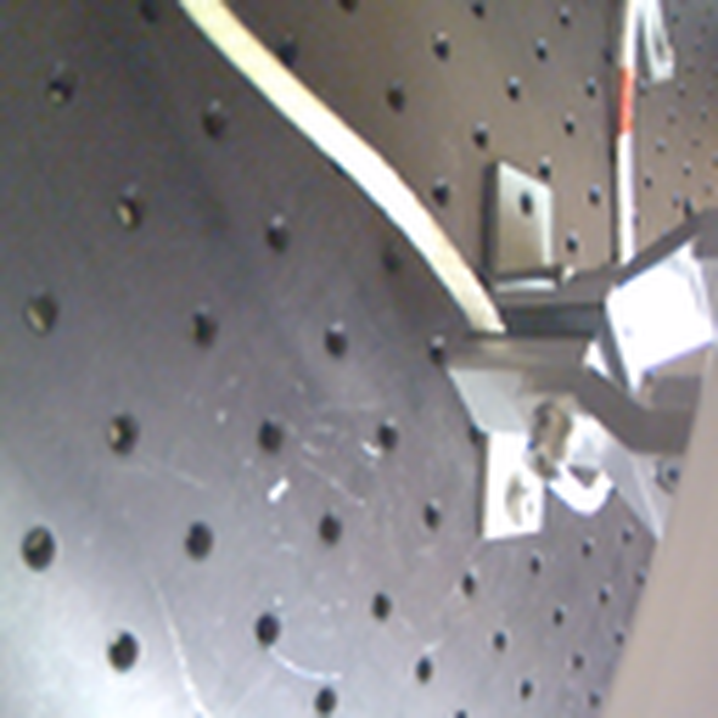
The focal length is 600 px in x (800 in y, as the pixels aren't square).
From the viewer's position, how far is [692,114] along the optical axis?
293 millimetres

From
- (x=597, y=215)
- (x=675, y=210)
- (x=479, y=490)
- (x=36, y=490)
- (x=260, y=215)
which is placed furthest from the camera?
(x=675, y=210)

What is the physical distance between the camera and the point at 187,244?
0.12 metres

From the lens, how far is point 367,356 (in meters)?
0.15

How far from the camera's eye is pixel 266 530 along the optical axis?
133 mm

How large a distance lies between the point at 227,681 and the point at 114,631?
0.03 meters

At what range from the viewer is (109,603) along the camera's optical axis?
11.1cm

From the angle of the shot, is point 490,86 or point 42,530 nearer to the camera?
point 42,530

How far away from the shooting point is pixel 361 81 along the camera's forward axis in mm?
150

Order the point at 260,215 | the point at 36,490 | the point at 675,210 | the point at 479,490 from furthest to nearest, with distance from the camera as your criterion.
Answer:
1. the point at 675,210
2. the point at 479,490
3. the point at 260,215
4. the point at 36,490

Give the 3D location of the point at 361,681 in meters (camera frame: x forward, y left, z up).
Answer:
(0.149, -0.002, -0.063)

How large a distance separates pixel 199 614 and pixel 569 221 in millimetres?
162

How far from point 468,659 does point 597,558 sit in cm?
7.7

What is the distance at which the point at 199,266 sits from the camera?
0.12m

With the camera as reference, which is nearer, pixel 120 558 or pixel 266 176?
pixel 120 558

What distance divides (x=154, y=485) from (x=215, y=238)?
0.137 feet

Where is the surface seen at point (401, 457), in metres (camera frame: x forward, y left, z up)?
(0.157, -0.012, -0.019)

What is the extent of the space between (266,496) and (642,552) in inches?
7.58

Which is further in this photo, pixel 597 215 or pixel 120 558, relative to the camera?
pixel 597 215

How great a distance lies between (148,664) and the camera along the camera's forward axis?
116mm

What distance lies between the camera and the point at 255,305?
0.433 ft

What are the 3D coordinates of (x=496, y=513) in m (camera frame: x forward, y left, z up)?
(0.176, -0.043, -0.034)

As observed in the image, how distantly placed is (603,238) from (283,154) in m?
0.14
